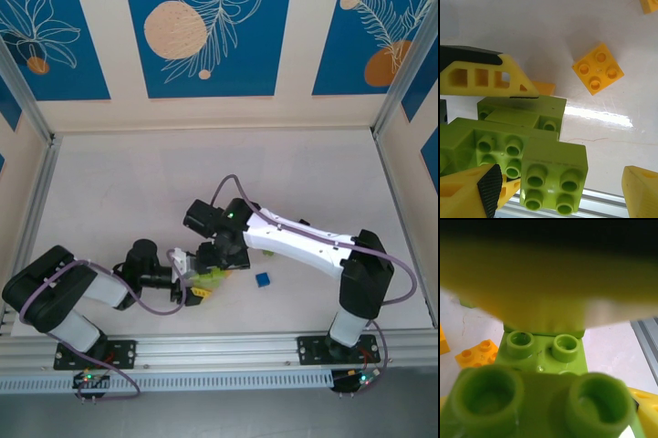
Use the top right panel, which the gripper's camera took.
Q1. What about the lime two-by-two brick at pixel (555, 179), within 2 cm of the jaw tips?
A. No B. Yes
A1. B

